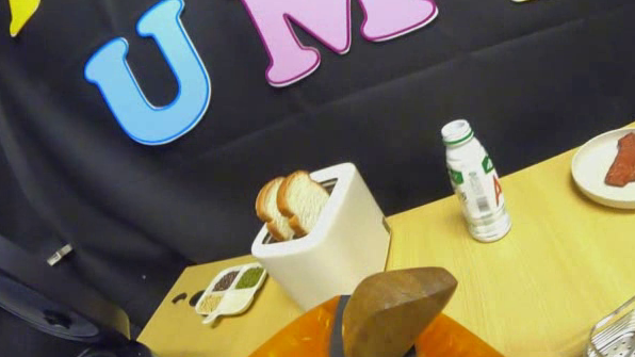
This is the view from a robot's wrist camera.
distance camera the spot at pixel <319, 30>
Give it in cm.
61.4 centimeters.
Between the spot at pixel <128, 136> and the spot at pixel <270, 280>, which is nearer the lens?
The spot at pixel <270, 280>.
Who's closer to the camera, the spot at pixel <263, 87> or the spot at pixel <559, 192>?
The spot at pixel <559, 192>.
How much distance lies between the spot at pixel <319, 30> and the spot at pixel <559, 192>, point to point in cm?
55.9 centimeters.
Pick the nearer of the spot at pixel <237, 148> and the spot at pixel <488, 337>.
The spot at pixel <488, 337>.
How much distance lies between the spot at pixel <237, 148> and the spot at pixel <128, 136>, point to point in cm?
30.7 centimeters.
